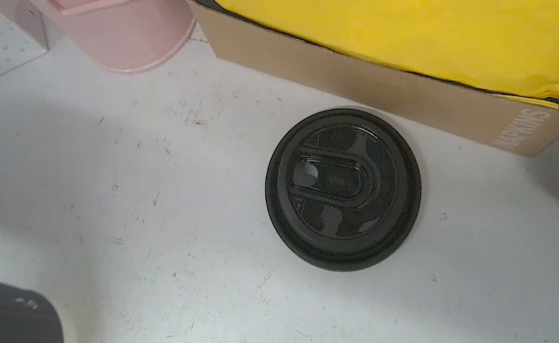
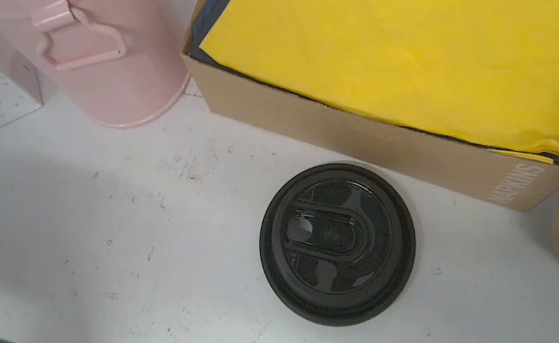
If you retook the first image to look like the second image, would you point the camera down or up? up
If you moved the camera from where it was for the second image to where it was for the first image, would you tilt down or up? down
